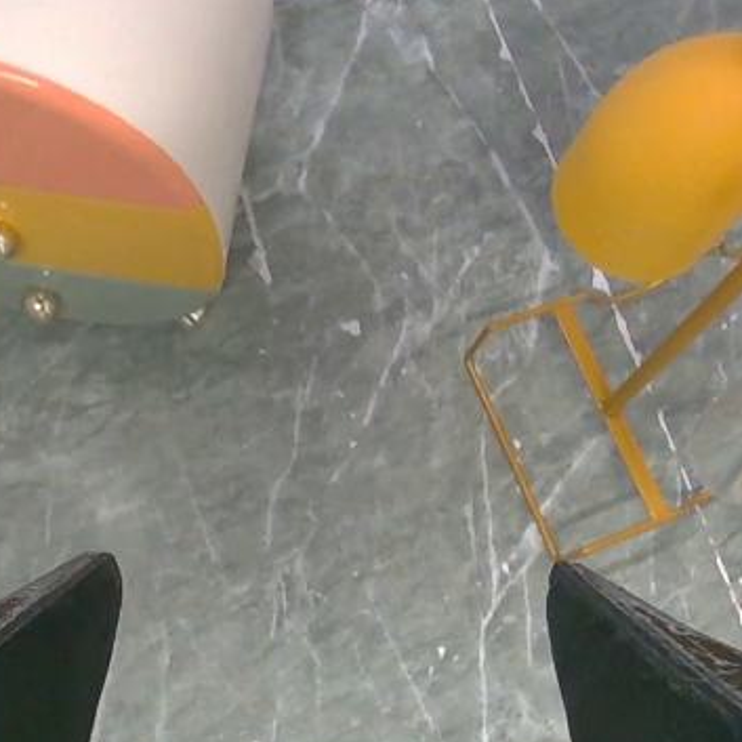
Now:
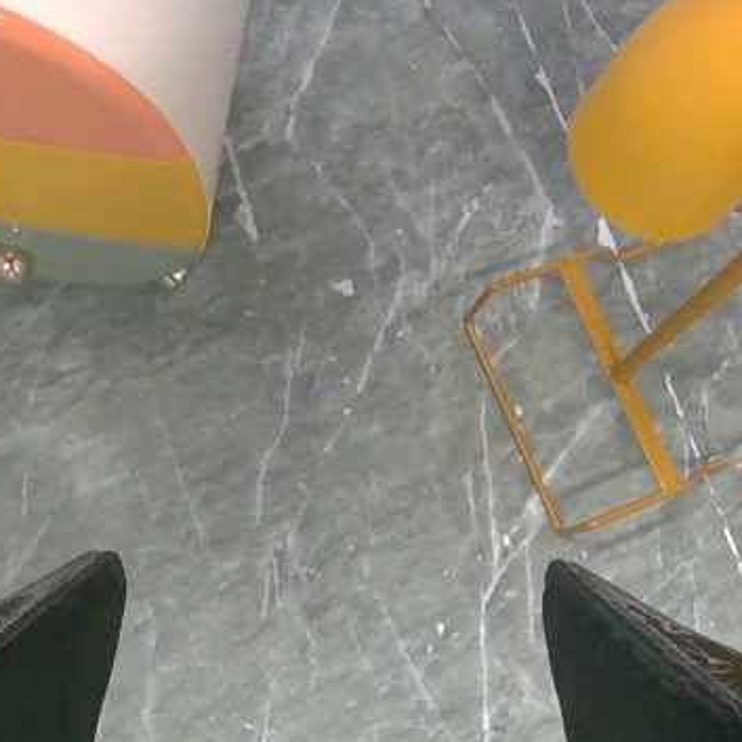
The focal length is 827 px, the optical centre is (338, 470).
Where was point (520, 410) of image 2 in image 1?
[518, 444]
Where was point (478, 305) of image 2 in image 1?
[477, 344]
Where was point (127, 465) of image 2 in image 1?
[145, 493]
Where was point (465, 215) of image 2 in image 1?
[466, 260]
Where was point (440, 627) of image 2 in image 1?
[441, 650]
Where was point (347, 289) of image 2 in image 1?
[355, 329]
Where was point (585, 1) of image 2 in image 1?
[579, 63]
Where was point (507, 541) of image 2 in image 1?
[506, 568]
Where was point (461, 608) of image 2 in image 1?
[461, 632]
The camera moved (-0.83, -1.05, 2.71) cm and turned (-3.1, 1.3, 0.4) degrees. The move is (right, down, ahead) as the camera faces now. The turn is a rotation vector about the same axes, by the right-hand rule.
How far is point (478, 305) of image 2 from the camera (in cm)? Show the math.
Same point in image 1: (477, 344)
Lens distortion: small
Corrected for the turn = (477, 344) rotated by (3.1, -1.3, -0.4) degrees = (458, 297)
Disparity in x = 458 − 478 = -20 px
Pixels from centre = 458 − 338 = 120 px
Depth = (focal length × move right − pixels from centre × move ahead) / disparity = (827 × (-0.83) − 120 × 2.71) / (-20) = (-686.41 − 325.2) / (-20) = -1011.61 / (-20) = 50.6 cm
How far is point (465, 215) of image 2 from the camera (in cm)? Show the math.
Same point in image 1: (466, 260)
Lens distortion: small
Corrected for the turn = (466, 260) rotated by (3.1, -1.3, -0.4) degrees = (447, 212)
Disparity in x = 447 − 465 = -18 px
Pixels from centre = 447 − 338 = 109 px
Depth = (focal length × move right − pixels from centre × move ahead) / disparity = (827 × (-0.83) − 109 × 2.71) / (-18) = (-686.41 − 295.39) / (-18) = -981.8 / (-18) = 54.5 cm
